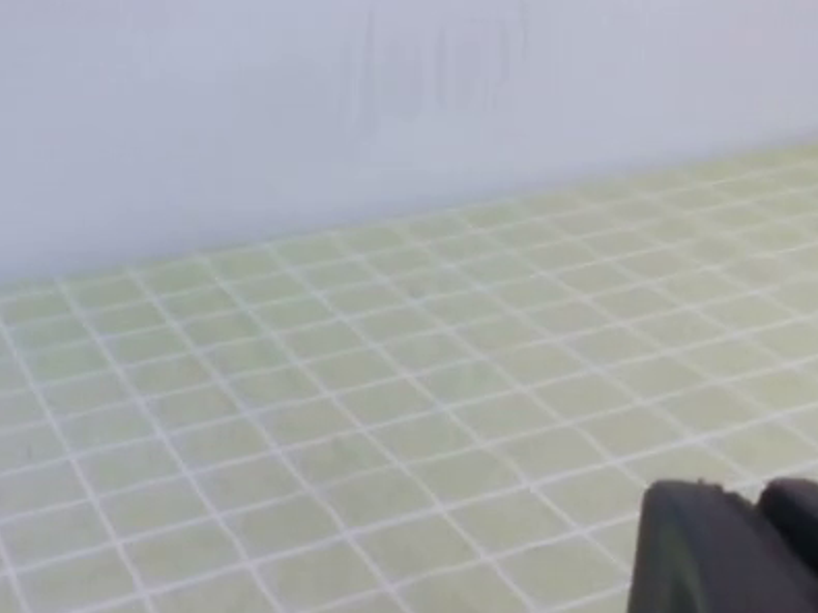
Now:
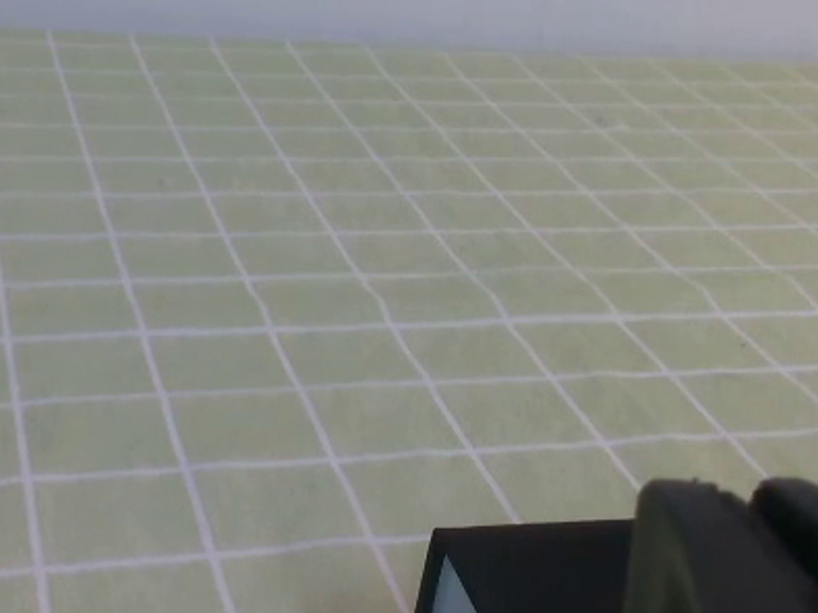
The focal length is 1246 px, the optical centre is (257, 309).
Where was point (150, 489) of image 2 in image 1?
out of view
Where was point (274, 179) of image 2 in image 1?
[131, 424]
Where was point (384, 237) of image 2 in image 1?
[234, 466]
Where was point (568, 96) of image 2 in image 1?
[383, 269]
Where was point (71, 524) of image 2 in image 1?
out of view
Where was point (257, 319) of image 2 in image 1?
[130, 585]
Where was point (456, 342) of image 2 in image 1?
[305, 568]
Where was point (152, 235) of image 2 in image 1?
[28, 513]
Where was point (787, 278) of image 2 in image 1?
[582, 431]
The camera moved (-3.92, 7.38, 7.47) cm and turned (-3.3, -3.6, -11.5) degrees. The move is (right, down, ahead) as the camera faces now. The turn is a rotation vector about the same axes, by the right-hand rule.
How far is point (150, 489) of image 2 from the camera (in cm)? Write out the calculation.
Match in image 1: out of view, so can't triangulate
Depth by eye ≈ 37.4 cm
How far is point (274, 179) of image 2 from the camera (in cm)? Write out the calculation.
Match in image 1: (131, 424)
Lens distortion: small
With the camera's turn undone = (131, 424) rotated by (3.3, 3.6, 11.5) degrees = (196, 333)
Disparity in y = 333 - 179 = 154 px
Pixels from centre = 333 - 309 = 24 px
Depth = (focal length * move down - pixels from centre * move ahead) / disparity = (1246 * 7.38 - 24 * 7.47) / 154 = (9195.48 - 179.28) / 154 = 9016.2 / 154 = 58.5 cm
